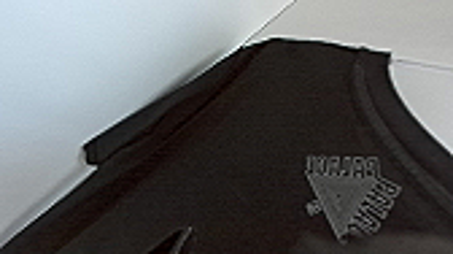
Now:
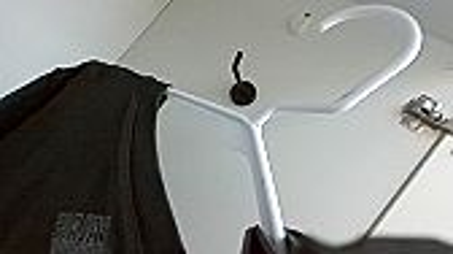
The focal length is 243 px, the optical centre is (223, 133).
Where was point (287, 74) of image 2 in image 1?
out of view
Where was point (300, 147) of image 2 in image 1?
out of view
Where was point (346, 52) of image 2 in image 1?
out of view
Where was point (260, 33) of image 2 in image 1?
out of view
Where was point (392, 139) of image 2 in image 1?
out of view
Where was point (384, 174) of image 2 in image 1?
out of view
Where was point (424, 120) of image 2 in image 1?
out of view
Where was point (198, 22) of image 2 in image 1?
out of view
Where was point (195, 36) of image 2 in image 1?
out of view
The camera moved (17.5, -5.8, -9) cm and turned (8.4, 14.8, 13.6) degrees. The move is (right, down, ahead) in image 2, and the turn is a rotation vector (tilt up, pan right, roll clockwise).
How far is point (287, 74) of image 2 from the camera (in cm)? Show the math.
Same point in image 1: out of view, so can't triangulate
Estimated depth ~ 36.8 cm
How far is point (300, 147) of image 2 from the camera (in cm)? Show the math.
Same point in image 1: out of view, so can't triangulate
Estimated depth ~ 34.0 cm
